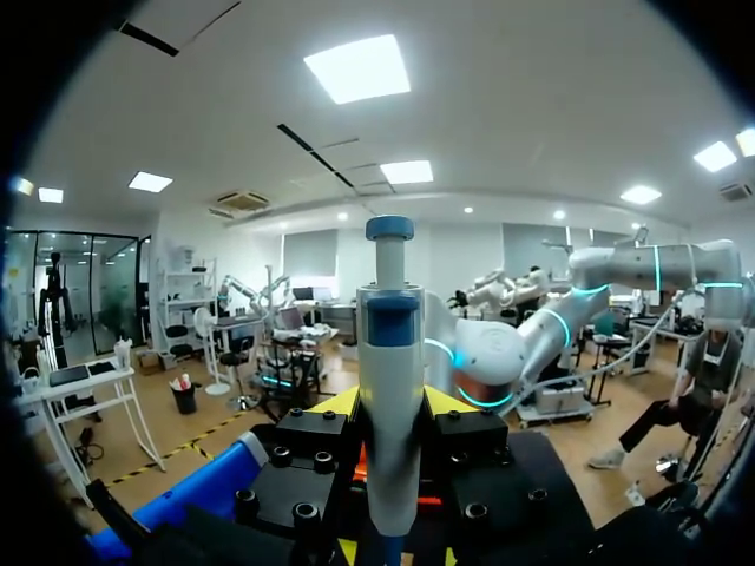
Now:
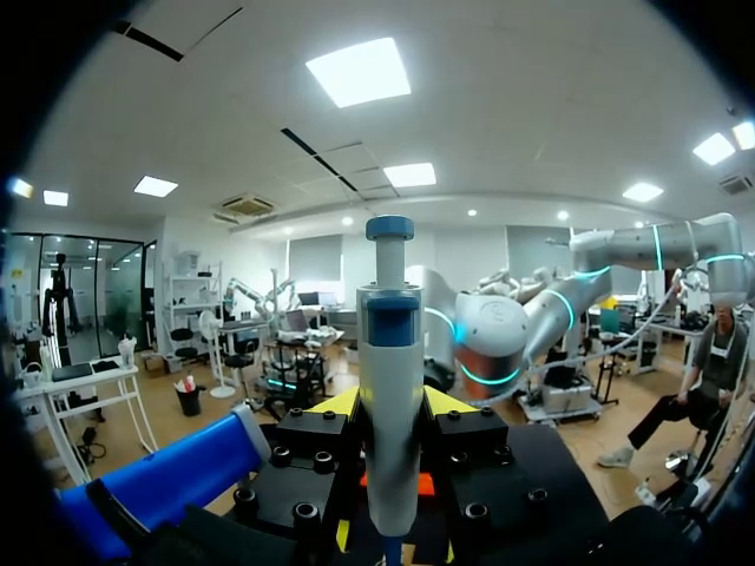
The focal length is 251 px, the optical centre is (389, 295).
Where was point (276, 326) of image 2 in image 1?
[271, 322]
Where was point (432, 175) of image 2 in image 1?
[429, 172]
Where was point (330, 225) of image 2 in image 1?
[326, 220]
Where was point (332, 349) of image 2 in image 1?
[326, 346]
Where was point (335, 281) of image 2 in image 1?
[330, 276]
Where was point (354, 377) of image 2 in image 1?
[349, 374]
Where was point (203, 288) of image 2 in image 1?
[198, 283]
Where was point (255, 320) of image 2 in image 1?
[249, 316]
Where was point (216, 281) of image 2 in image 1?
[211, 276]
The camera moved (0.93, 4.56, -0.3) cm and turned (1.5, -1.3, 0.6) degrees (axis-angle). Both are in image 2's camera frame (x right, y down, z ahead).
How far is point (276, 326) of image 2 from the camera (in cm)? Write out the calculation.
In image 1: (271, 322)
Lens distortion: too large to triangulate
Estimated depth ≈ 268.0 cm
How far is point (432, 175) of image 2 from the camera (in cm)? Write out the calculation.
In image 1: (429, 172)
Lens distortion: too large to triangulate
Estimated depth ≈ 287.0 cm
